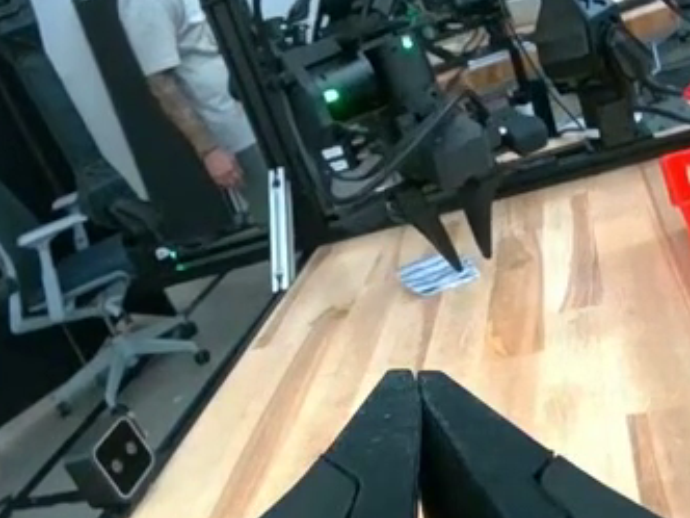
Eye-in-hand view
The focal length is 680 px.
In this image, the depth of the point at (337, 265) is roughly 752 mm.
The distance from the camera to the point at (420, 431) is 83 mm.
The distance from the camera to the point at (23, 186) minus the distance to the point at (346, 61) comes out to 2625 mm.
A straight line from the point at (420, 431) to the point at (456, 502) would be 10 mm long.
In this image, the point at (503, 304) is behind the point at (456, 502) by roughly 449 mm.
